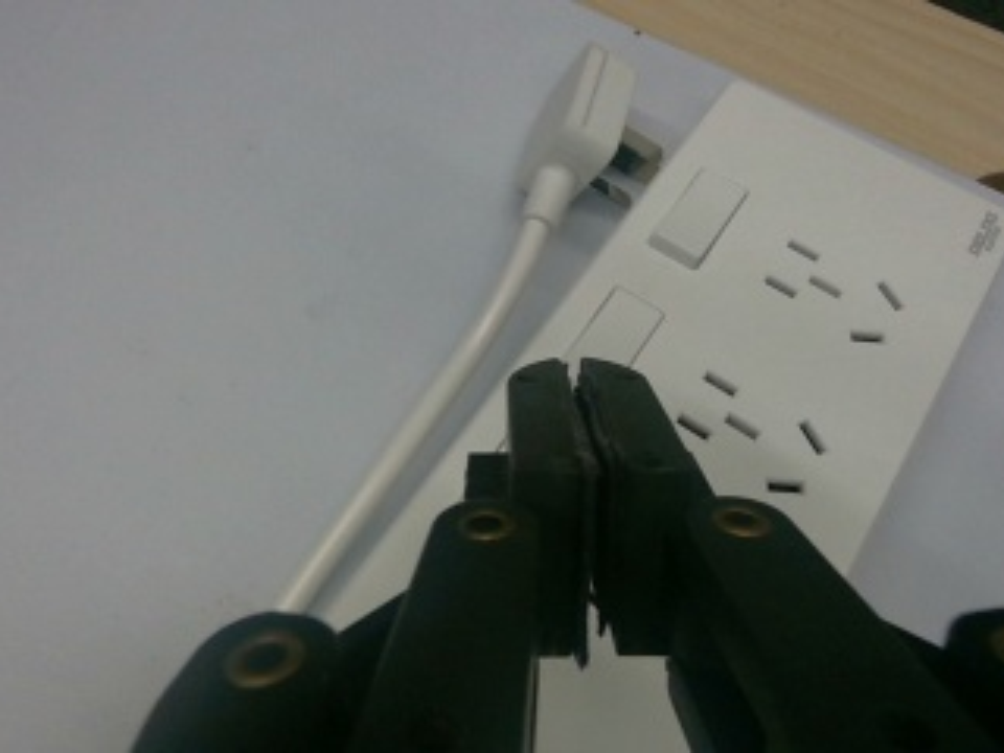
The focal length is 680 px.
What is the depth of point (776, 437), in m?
0.150
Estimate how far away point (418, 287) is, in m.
0.194
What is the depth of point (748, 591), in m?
0.060
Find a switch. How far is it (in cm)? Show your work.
Location: (685, 236)
Edges: (674, 201), (719, 230)
Span in the image = sqrt((719 - 674)^2 + (230 - 201)^2) = 54 px
Physical span ≈ 1.3 cm
Depth = focal length * physical span / span in the image = 680 * 1.3 / 54 = 16.4 cm
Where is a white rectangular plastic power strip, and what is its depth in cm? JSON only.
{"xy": [782, 290], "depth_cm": 16.3}
